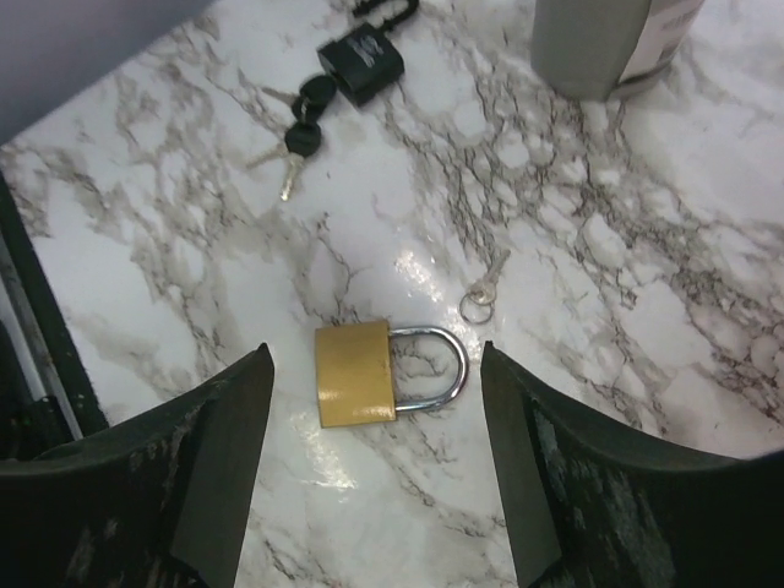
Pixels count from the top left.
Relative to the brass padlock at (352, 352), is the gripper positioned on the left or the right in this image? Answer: right
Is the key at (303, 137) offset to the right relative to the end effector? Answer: no
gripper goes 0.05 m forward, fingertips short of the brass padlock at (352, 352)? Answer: yes
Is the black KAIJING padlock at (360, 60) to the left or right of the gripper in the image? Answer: left
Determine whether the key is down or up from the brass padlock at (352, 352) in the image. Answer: up
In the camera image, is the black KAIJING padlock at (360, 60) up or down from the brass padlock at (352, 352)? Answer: up
